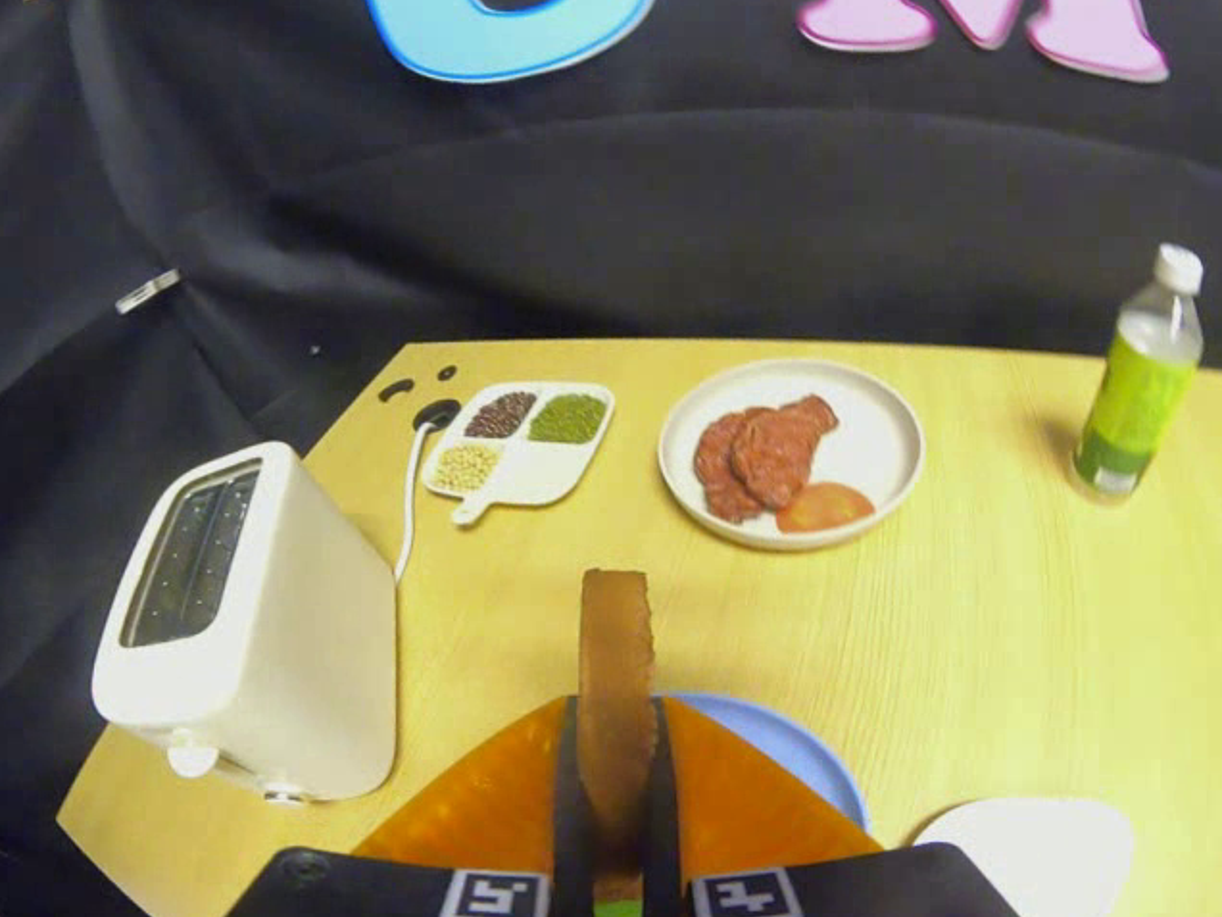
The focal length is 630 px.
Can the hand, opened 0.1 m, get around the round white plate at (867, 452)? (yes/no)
no

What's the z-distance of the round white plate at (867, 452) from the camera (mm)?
Somewhere near 459 mm.

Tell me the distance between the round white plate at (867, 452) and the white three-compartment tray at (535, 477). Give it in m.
Just about 0.264 m.

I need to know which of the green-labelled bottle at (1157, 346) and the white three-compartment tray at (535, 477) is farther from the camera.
Looks like the white three-compartment tray.

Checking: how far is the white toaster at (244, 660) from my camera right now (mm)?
Looks like 238 mm.

